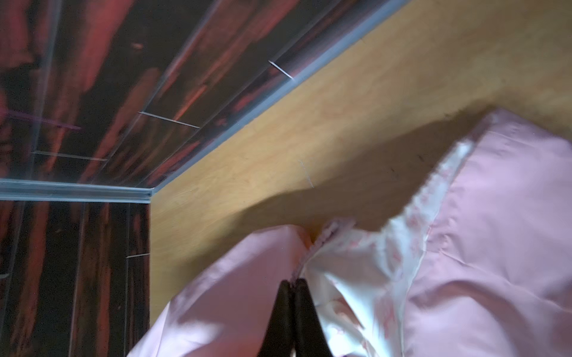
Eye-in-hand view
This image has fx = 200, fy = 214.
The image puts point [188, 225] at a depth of 513 millimetres.
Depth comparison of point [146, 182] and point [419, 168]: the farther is point [146, 182].
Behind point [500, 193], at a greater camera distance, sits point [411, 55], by 69 millimetres.
